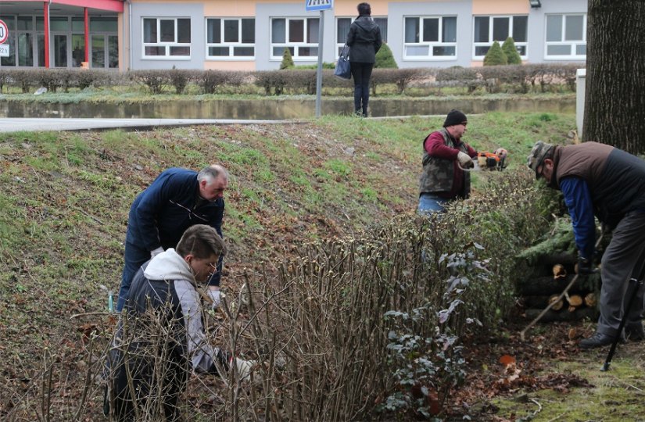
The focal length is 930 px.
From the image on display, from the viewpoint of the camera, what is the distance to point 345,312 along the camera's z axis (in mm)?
4961

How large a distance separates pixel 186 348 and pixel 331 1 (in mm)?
12670

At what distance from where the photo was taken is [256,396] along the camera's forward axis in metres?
4.25

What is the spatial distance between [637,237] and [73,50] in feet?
121

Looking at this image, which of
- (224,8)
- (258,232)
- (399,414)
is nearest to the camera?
(399,414)

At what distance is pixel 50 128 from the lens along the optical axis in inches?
429

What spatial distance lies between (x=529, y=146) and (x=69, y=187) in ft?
33.5

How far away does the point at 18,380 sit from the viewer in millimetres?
5062

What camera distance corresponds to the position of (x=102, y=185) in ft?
29.5

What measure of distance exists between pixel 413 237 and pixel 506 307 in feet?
6.19

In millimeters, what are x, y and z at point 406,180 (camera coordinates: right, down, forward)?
(1230, -442, 13656)

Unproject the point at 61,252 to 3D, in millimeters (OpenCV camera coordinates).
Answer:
(-2113, 339, 7520)

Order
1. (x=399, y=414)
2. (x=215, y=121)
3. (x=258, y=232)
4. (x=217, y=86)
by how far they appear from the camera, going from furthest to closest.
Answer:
(x=217, y=86), (x=215, y=121), (x=258, y=232), (x=399, y=414)

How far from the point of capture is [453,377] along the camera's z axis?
5.29 m

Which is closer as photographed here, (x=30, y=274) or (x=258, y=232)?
(x=30, y=274)

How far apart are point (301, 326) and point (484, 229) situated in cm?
272

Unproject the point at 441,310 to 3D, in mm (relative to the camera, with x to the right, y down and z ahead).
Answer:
(757, 635, 5922)

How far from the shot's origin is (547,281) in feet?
25.4

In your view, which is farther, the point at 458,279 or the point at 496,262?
the point at 496,262

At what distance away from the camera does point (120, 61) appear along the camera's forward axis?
1486 inches

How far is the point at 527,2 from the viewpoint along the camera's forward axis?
117 ft

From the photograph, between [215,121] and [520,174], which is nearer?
[520,174]

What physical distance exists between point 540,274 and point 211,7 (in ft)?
103
